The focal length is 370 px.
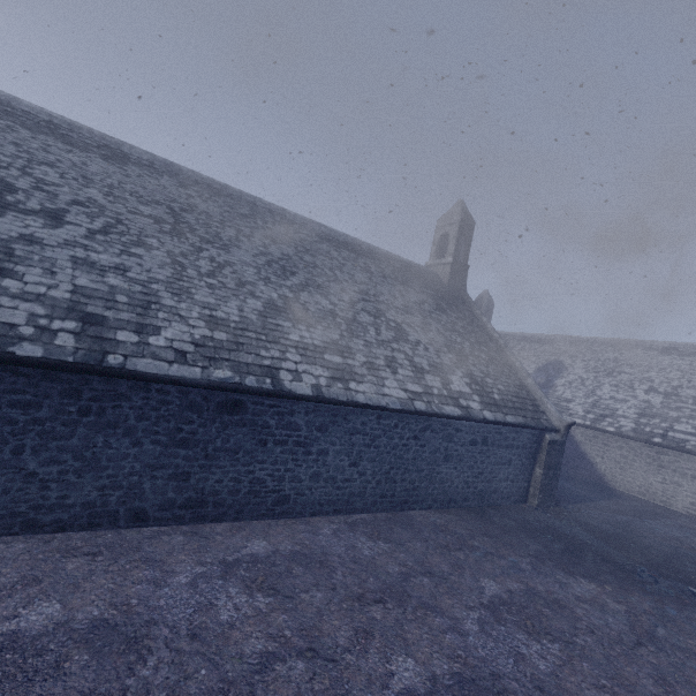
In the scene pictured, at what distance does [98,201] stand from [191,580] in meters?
8.87

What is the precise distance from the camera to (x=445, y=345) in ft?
45.1

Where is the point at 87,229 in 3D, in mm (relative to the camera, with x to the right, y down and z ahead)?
(-5842, -2647, 8141)

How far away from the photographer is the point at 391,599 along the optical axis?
636 centimetres

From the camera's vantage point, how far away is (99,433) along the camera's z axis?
639 centimetres

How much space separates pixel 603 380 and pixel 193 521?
25.2 m

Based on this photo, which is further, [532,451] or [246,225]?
[532,451]

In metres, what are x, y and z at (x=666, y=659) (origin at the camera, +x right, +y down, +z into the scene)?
(5.37, 5.26, 6.36)

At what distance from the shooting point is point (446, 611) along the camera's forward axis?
251 inches

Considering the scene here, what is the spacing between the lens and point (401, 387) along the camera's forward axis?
10.4m

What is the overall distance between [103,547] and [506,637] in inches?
265

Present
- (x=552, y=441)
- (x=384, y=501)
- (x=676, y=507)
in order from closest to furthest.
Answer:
(x=384, y=501)
(x=552, y=441)
(x=676, y=507)

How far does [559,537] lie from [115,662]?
11274mm

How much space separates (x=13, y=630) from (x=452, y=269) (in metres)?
18.3

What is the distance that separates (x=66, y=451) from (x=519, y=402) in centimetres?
1346

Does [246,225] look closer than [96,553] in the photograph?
No

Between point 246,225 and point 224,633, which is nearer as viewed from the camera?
point 224,633

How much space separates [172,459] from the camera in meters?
7.06

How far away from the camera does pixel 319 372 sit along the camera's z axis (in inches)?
355

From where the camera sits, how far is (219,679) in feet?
13.9

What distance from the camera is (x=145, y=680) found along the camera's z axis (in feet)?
13.3

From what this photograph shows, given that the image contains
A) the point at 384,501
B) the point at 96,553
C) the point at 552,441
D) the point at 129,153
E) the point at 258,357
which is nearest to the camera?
the point at 96,553

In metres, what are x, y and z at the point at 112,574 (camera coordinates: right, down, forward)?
(-3.53, 3.39, 5.52)
